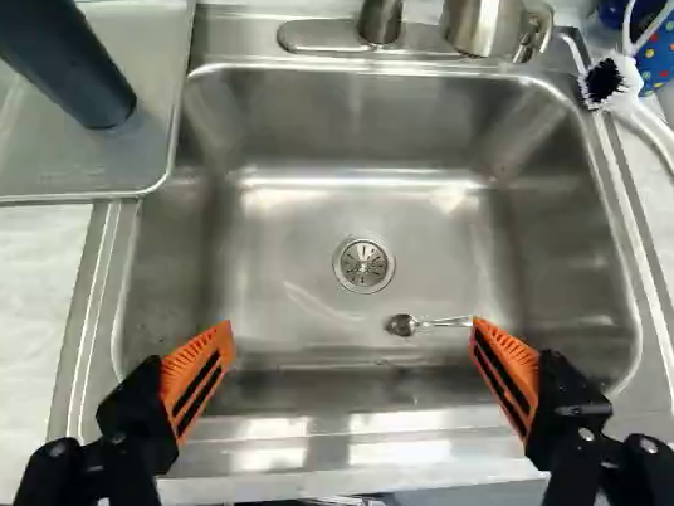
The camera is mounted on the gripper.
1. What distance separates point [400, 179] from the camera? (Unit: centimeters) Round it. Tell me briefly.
From the lens, point [400, 179] is about 56cm away.
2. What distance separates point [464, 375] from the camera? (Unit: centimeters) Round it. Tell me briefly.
From the lens, point [464, 375] is about 45cm away.
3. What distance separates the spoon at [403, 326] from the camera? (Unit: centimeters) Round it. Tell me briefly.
From the lens, the spoon at [403, 326] is about 50cm away.
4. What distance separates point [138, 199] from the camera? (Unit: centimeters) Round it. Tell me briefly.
From the lens, point [138, 199] is about 33cm away.
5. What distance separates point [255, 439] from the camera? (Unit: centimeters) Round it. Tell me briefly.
From the lens, point [255, 439] is about 29cm away.
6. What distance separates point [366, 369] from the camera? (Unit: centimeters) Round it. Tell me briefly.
From the lens, point [366, 369] is about 47cm away.
